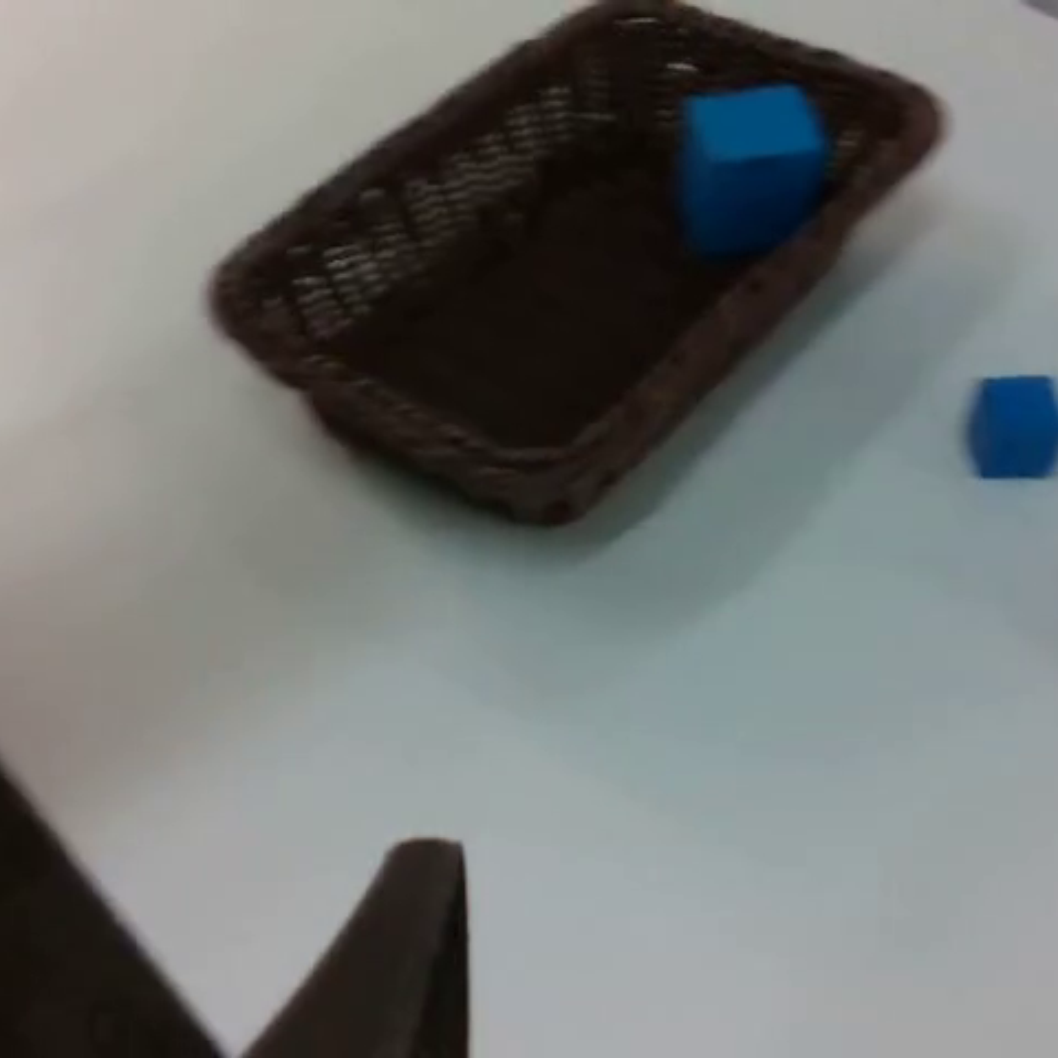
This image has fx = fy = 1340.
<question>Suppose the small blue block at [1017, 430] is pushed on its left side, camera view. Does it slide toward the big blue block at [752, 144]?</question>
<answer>no</answer>
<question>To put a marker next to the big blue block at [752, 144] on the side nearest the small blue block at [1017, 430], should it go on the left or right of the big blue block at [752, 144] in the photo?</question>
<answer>right</answer>
